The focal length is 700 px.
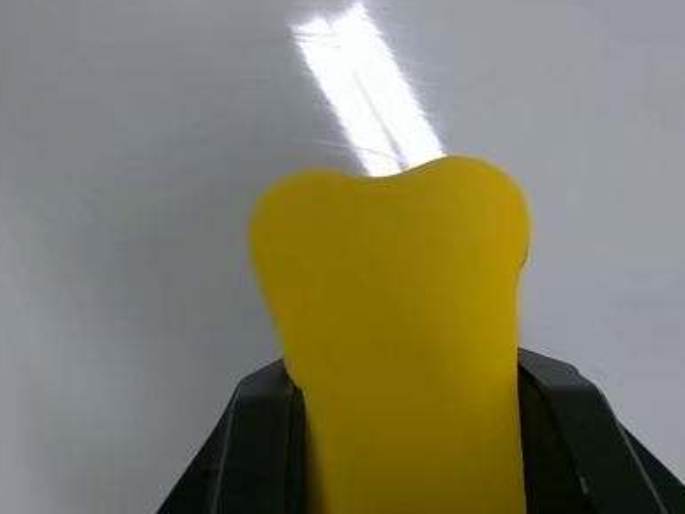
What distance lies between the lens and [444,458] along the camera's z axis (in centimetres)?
7.8

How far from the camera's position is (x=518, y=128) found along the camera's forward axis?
0.139 metres

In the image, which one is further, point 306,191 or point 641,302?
point 641,302

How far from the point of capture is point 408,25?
14.3cm

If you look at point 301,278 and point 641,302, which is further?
point 641,302

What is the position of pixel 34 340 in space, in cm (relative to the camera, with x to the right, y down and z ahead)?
(-6.2, 1.7, 13.8)

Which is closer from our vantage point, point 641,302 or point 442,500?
point 442,500

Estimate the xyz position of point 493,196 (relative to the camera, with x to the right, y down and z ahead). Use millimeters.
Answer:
(19, -7, 88)

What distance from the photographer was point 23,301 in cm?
14.0

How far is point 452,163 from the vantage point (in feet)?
0.295

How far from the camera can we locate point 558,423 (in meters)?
0.073

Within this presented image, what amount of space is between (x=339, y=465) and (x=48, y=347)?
84 mm

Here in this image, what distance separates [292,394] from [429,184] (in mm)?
31

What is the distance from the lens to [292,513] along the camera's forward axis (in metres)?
0.066

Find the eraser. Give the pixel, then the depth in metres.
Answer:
(405, 424), 0.079 metres

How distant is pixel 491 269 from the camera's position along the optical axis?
0.085 meters

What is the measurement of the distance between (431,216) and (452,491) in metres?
0.032

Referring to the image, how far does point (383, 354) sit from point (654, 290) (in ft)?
0.255
